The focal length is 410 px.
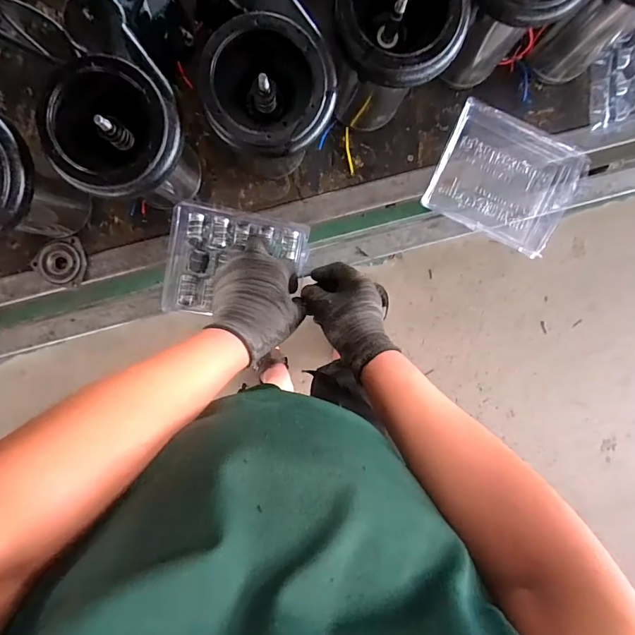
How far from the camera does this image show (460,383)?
1429mm

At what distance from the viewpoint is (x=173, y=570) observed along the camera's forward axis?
205 mm

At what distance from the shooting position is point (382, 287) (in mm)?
1381

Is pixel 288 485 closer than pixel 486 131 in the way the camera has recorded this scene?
Yes

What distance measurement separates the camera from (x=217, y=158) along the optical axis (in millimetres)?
551

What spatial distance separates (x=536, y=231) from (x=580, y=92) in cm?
19.8

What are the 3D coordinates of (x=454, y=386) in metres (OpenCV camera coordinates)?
(0.475, 0.238, 1.431)

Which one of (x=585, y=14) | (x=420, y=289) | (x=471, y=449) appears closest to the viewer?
(x=471, y=449)

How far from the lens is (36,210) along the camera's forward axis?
0.538 metres

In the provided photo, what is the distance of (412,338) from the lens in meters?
1.414

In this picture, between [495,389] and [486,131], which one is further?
[495,389]

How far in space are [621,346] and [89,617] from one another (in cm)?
173.7

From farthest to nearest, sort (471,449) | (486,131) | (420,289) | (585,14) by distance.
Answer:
(420,289) > (486,131) > (585,14) > (471,449)

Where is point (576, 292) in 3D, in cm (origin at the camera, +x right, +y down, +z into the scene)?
(89.4, -8.6, 142.7)

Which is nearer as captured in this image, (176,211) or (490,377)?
(176,211)

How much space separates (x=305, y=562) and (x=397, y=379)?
0.732ft

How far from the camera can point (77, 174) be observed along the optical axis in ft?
1.192

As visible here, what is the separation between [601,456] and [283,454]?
1.665 m

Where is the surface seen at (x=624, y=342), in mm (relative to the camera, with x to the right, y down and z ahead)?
(1085, 88, 1461)

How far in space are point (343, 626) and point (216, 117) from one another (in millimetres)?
382

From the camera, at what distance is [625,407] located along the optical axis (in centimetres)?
146.6

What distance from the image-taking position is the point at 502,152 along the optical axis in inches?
21.98

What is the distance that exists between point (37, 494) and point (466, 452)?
12.38 inches
